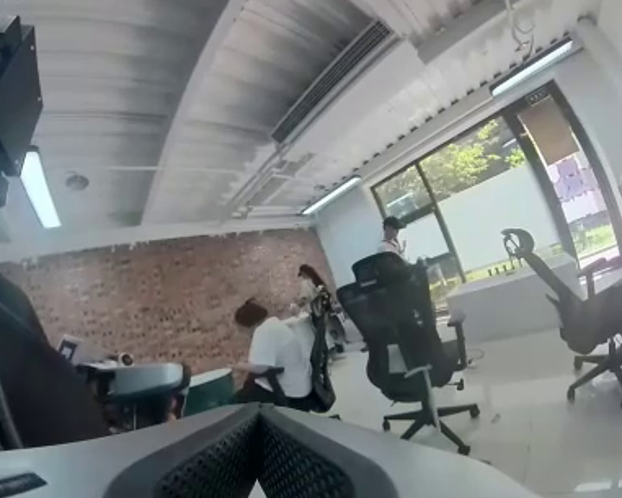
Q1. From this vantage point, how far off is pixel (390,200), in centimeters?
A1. ~633.9 cm

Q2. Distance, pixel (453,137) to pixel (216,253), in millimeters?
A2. ~5838 mm

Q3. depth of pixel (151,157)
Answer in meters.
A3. ~2.943 m

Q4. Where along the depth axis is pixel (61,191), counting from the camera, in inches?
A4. ~95.9 in

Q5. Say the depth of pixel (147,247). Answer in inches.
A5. ~156.5 in

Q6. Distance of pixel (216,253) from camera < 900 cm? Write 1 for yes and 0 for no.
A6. 1

